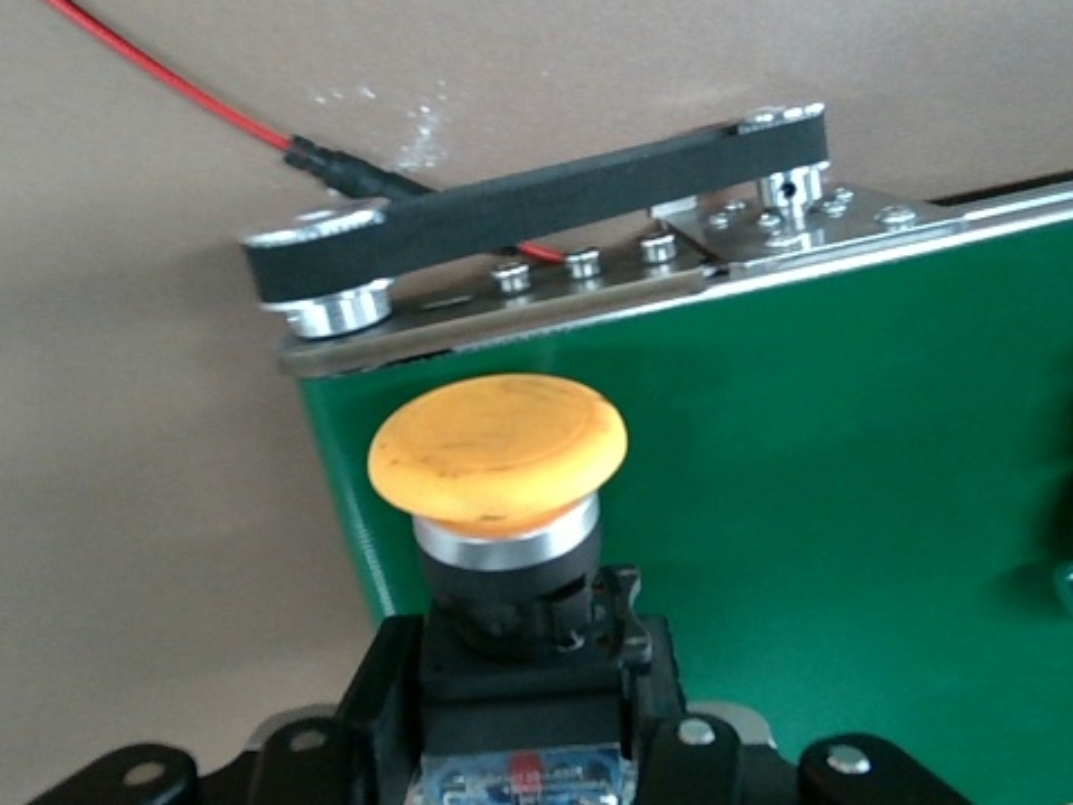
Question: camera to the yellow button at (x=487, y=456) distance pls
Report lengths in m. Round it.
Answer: 0.12 m.

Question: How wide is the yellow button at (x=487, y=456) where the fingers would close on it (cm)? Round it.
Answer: 4 cm.

